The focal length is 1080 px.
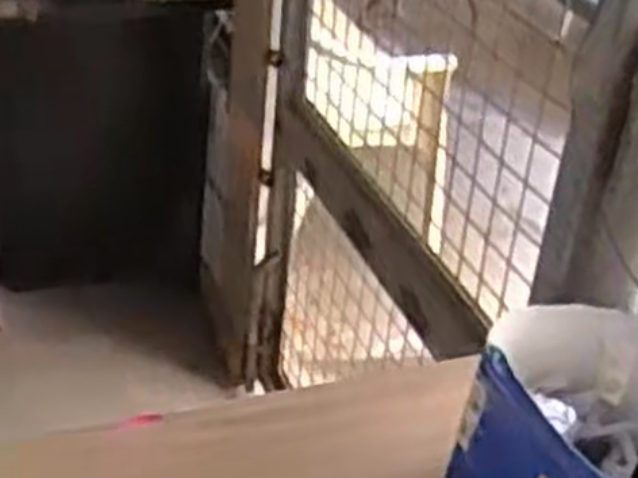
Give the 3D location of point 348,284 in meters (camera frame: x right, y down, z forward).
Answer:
(0.055, 0.087, 2.072)

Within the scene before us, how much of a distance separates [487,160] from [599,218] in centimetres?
30.0

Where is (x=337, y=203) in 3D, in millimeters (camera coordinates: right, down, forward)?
(34, -67, 2045)

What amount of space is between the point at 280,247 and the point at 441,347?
35.67 inches

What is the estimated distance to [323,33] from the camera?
2111 millimetres

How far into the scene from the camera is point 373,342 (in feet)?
6.47

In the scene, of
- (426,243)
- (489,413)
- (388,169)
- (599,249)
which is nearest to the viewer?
(489,413)

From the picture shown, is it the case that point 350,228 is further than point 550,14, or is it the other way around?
point 350,228

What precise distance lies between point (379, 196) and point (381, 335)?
259mm

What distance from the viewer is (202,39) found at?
2842 mm

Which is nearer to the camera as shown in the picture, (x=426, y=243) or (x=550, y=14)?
(x=550, y=14)

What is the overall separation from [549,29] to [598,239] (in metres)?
0.27

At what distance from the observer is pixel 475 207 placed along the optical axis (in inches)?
59.85

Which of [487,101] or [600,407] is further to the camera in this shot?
[487,101]

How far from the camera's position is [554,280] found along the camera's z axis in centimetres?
127.1

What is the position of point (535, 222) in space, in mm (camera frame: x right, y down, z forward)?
(270, -20, 1360)

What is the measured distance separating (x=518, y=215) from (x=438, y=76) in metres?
0.29

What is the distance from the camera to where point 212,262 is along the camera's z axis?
2.90m

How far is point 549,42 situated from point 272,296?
1.36 meters

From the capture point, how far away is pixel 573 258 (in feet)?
4.07

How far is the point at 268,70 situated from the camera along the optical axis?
2335mm

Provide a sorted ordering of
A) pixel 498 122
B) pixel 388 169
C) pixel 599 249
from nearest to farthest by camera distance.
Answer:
pixel 599 249 < pixel 498 122 < pixel 388 169

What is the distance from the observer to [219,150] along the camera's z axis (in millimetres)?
2736
